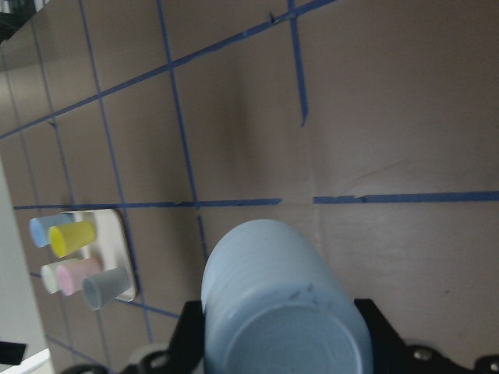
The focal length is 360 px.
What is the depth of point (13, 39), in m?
0.967
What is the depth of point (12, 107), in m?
1.070
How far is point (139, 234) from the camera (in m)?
0.784
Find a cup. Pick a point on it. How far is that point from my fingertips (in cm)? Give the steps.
Where the fingertips would meet: at (277, 317), depth: about 16.0 cm
Cup: at (107, 284), depth: about 79.2 cm
Ahead = object depth - fingertip depth = 79.2 - 16.0 = 63.2 cm
Right of the fingertips: about -32.4 cm
Down from the fingertips: about 15.6 cm
Total distance = sqrt(ahead^2 + right^2 + down^2) = sqrt(63.2^2 + (-32.4)^2 + 15.6^2) = 72.7 cm
